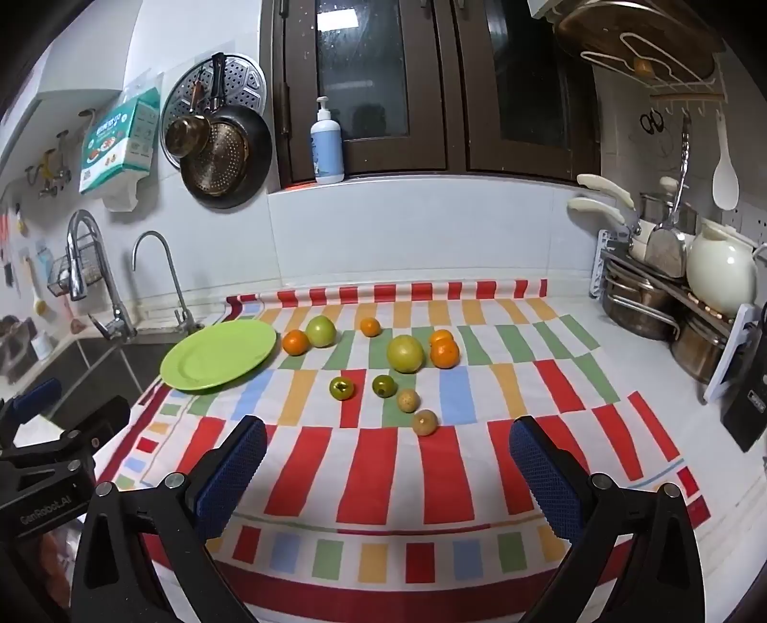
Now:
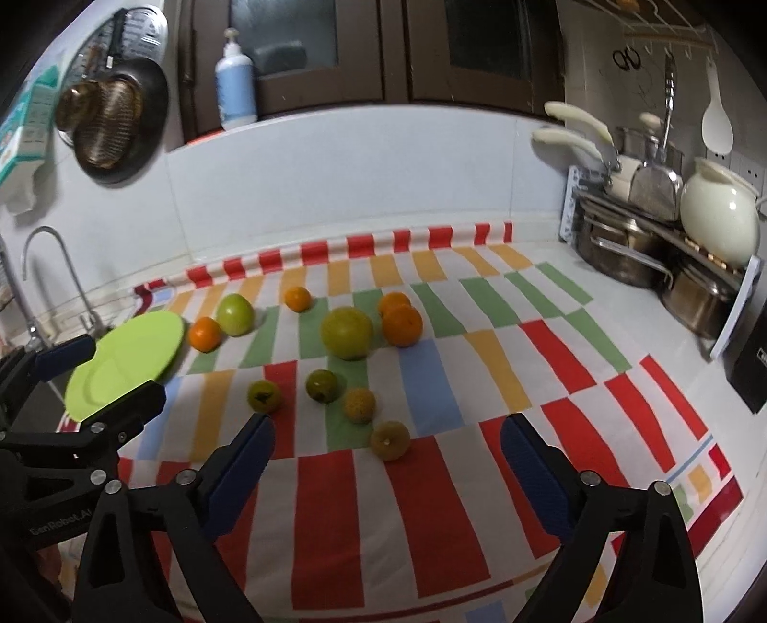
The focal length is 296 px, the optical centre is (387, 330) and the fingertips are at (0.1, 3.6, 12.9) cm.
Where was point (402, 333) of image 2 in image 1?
[443, 359]
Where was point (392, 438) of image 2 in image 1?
[425, 419]
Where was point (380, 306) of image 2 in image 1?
[431, 338]
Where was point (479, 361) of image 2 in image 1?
[496, 384]
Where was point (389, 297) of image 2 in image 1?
[438, 333]
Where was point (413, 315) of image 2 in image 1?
[453, 346]
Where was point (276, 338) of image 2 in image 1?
[351, 352]
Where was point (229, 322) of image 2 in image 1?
[316, 336]
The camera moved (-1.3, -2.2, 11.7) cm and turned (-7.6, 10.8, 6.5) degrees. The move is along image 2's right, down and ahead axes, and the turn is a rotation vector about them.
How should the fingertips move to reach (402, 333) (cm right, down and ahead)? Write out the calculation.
Match in image 1: (443, 359)
Lens distortion: small
Corrected for the turn = (443, 359) rotated by (7.6, -10.8, -6.5) degrees = (387, 316)
Shift in y = 316 - 333 = -17 px
Pixels from centre = 316 - 330 = -14 px
Depth = (focal length * move down - pixels from centre * move ahead) / shift = (296 * (-2.2) - (-14) * 11.7) / (-17) = (-651.2 - (-163.8)) / (-17) = -487.4 / (-17) = 28.7 cm
Right of the camera = (x - centre x) * depth / focal length = (402 - 387) * 28.7 / 296 = 1.5 cm
Down from the camera = (y - centre y) * depth / focal length = (333 - 330) * 28.7 / 296 = 0.3 cm
From the fingertips = (right, down, depth) - fingertips = (1.5, 0.3, 28.7) - (0.1, 3.6, 12.9) = (1.4, -3.3, 15.8) cm
If I closed now, would that point be between the fingertips? no
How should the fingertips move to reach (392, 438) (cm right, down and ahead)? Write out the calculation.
Match in image 1: (425, 419)
Lens distortion: small
Corrected for the turn = (425, 419) rotated by (7.6, -10.8, -6.5) degrees = (376, 375)
Shift in y = 375 - 438 = -63 px
Pixels from centre = 375 - 330 = 45 px
Depth = (focal length * move down - pixels from centre * move ahead) / shift = (296 * (-2.2) - 45 * 11.7) / (-63) = (-651.2 - 526.5) / (-63) = -1177.7 / (-63) = 18.7 cm
Right of the camera ≈ 0.3 cm
Down from the camera ≈ 7.2 cm
From the fingertips = (right, down, depth) - fingertips = (0.3, 7.2, 18.7) - (0.1, 3.6, 12.9) = (0.2, 3.6, 5.8) cm
If I closed now, would that point be between the fingertips? no
